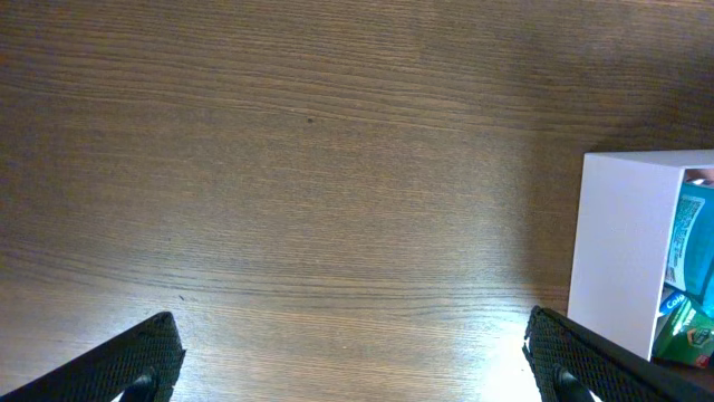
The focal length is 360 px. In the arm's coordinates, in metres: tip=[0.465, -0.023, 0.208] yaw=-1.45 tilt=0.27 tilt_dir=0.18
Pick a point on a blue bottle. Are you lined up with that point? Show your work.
Blue bottle: pixel (690, 257)
Going straight down, the gripper lands at: (362, 193)
Offset right in the picture ≈ 0.194 m
Offset up in the picture ≈ -0.019 m
Picture right, in the arm's axes = (cos(yaw), sin(yaw)) = (cos(-1.45), sin(-1.45)) = (0.121, -0.993)
Picture up, in the arm's axes = (-sin(yaw), cos(yaw)) = (0.993, 0.121)
Move = offset right · picture right + offset up · picture up = 0.194 · (0.121, -0.993) + (-0.019) · (0.993, 0.121) = (0.005, -0.195) m
Target = tip + move = (0.465, -0.023) + (0.005, -0.195) = (0.470, -0.218) m
Distance to move = √(0.005² + (-0.195)²) = 0.195 m
Lined up (within 0.02 m)? 0.195 ≥ 0.02, so no
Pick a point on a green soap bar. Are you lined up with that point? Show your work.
Green soap bar: pixel (685, 338)
Going straight down, the gripper lands at: (362, 193)
Offset right in the picture ≈ 0.272 m
Offset up in the picture ≈ -0.114 m
Picture right, in the arm's axes = (cos(yaw), sin(yaw)) = (cos(-1.45), sin(-1.45)) = (0.121, -0.993)
Picture up, in the arm's axes = (-sin(yaw), cos(yaw)) = (0.993, 0.121)
Move = offset right · picture right + offset up · picture up = 0.272 · (0.121, -0.993) + (-0.114) · (0.993, 0.121) = (-0.080, -0.284) m
Target = tip + move = (0.465, -0.023) + (-0.080, -0.284) = (0.385, -0.307) m
Distance to move = √((-0.080)² + (-0.284)²) = 0.295 m
Lined up (within 0.02 m)? 0.295 ≥ 0.02, so no
